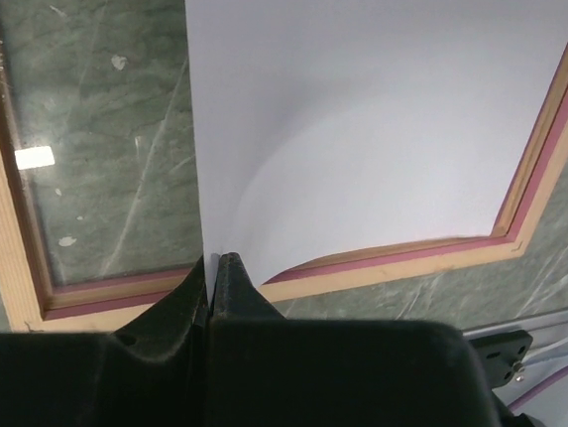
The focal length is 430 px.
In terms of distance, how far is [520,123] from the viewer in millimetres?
277

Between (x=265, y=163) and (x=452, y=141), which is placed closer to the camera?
(x=265, y=163)

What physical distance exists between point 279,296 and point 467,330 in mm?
219

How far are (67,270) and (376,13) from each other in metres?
0.20

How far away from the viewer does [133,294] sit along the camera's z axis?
9.10 inches

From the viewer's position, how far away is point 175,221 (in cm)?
22.9

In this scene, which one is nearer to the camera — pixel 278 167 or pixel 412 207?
pixel 278 167

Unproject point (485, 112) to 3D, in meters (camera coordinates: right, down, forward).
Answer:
(0.116, -0.059, 0.262)

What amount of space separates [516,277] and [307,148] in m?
0.25

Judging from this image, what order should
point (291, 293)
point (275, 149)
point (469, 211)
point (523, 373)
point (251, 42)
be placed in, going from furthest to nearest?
point (523, 373), point (469, 211), point (291, 293), point (275, 149), point (251, 42)

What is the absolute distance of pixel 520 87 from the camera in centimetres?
26.4

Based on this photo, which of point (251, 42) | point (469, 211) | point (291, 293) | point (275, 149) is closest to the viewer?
point (251, 42)

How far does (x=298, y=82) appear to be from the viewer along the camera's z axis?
0.21 metres

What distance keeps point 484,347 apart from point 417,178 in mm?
216

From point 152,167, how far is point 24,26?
0.08 metres

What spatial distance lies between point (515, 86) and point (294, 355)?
0.28 m

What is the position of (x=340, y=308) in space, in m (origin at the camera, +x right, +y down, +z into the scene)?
(0.040, 0.068, 0.316)

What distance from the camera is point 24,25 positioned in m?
0.16

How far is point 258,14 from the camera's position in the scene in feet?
0.61

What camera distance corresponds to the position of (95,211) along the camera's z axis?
0.684 ft

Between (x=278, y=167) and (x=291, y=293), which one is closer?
(x=278, y=167)

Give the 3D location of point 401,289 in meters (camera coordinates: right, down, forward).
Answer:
(0.087, 0.056, 0.332)

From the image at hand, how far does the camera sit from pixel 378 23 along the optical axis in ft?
0.69
